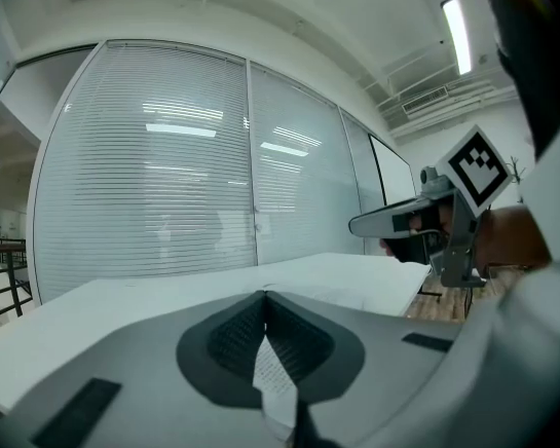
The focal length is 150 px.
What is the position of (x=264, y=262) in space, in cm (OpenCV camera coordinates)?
(-7.7, 20.0, 78.6)

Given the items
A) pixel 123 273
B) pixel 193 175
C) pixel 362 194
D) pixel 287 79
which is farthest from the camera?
pixel 362 194

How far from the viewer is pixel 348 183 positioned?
132.2cm

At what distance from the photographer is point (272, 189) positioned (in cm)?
85.0

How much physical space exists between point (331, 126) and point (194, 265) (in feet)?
5.101

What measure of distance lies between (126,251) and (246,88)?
115.5cm

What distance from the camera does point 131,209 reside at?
45.5 centimetres

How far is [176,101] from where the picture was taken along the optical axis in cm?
56.1

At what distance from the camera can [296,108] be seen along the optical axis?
104.9cm

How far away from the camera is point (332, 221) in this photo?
3.712 ft

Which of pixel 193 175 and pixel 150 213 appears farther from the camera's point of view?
pixel 193 175

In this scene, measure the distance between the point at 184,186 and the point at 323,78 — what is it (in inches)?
79.28

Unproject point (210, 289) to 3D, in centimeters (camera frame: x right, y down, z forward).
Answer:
(-19.8, 19.3, 40.6)

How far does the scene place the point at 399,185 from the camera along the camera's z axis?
3.922ft

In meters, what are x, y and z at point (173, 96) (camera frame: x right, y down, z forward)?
(-0.554, -0.683, 0.550)

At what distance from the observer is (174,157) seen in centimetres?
56.5

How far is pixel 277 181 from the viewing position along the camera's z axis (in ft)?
2.872

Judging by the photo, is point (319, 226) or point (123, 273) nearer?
point (123, 273)

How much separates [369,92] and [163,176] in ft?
11.557

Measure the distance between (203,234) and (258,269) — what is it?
28.4 cm

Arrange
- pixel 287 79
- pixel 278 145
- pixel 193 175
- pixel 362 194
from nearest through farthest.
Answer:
pixel 193 175 < pixel 278 145 < pixel 287 79 < pixel 362 194

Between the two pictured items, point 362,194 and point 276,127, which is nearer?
point 276,127

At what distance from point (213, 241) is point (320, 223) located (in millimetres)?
703
